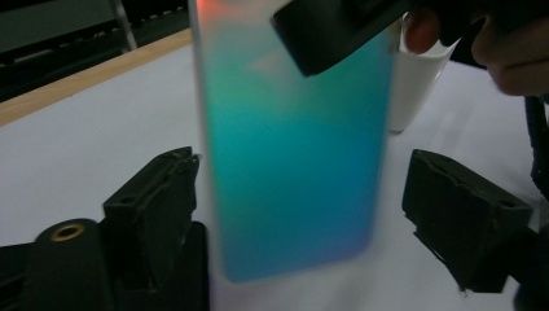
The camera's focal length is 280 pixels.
is pixel (44,218) closer than 400 mm to the camera
(yes/no)
Yes.
Does pixel (508,82) or pixel (57,33) sit farther from the camera?
My answer is pixel (57,33).
Which one is more distant from the lens: pixel (352,272) or pixel (438,79)?
Pixel (438,79) sits farther back.
Estimate how far from the lens pixel (336,42) is. In mm, please.
Pixel (336,42) sits about 85 mm away.
what is distance of pixel (277,25) to the camera
In mm, please.
The camera is 86 mm from pixel (277,25).
Checking: how far is pixel (57,33) from pixel (508,82)? In mm, please.
Best guess: 1844 mm.
